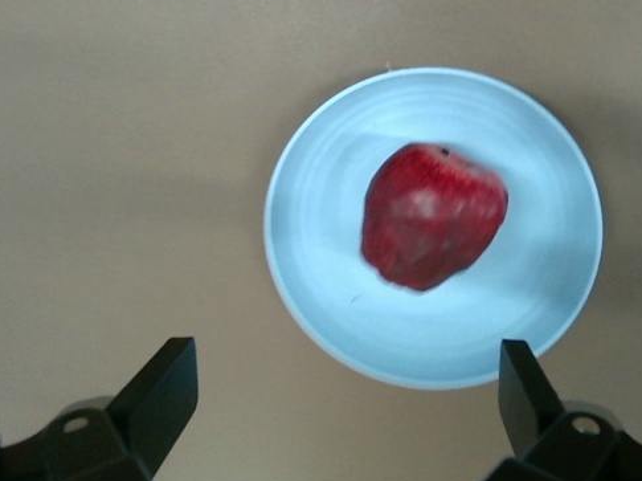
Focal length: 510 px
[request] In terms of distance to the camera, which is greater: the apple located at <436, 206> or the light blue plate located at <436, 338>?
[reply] the light blue plate
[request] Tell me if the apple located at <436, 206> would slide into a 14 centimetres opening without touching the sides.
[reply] yes
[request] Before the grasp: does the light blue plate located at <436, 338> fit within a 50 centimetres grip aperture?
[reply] yes
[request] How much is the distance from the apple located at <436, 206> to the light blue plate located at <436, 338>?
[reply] 12.3 centimetres
